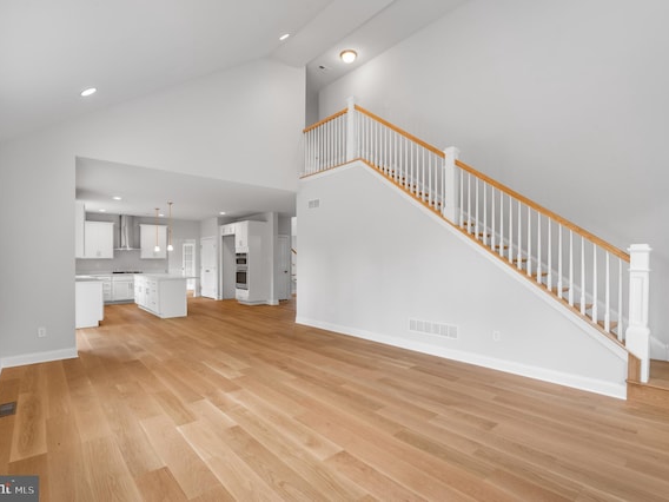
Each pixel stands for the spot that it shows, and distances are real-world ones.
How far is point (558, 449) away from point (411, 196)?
3.27 m

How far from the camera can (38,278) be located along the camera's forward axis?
13.4ft

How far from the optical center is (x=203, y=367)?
12.9 feet

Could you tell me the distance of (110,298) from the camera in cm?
921

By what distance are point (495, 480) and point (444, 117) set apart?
5604mm

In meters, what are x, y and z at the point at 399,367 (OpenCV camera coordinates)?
(0.75, 1.34, 3.95)

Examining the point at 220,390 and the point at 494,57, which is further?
the point at 494,57

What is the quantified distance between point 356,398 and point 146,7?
11.2ft

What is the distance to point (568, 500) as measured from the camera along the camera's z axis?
175 cm

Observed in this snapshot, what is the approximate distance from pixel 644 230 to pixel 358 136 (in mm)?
4072

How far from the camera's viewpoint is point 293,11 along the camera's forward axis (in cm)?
434

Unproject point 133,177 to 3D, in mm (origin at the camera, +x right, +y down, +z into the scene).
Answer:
(-3130, -1147, 5347)

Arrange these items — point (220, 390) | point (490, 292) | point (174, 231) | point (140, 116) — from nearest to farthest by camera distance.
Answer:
point (220, 390) < point (490, 292) < point (140, 116) < point (174, 231)

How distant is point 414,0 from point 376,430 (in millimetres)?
6519

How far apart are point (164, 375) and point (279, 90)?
5149 millimetres

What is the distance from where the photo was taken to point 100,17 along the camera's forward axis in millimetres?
2187

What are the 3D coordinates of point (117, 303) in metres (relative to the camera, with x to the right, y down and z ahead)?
(-5.94, 1.43, 9.37)

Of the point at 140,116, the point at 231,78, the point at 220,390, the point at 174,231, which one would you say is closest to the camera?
the point at 220,390

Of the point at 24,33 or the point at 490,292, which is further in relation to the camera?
the point at 490,292

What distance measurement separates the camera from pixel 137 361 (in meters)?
4.19

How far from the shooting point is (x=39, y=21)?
76.1 inches

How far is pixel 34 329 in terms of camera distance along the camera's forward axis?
13.3 ft
